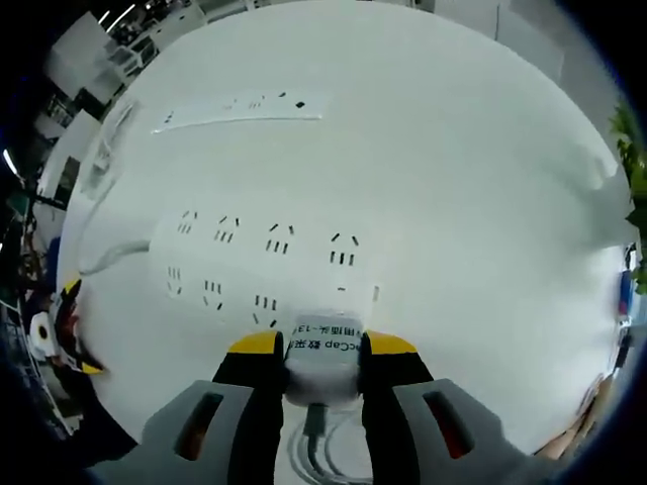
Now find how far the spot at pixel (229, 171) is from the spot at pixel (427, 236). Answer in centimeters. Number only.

21.0

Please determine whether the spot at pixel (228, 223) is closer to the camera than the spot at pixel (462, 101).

Yes

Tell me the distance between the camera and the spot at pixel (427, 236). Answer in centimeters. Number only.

17.6

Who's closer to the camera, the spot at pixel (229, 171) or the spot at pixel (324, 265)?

spot at pixel (324, 265)

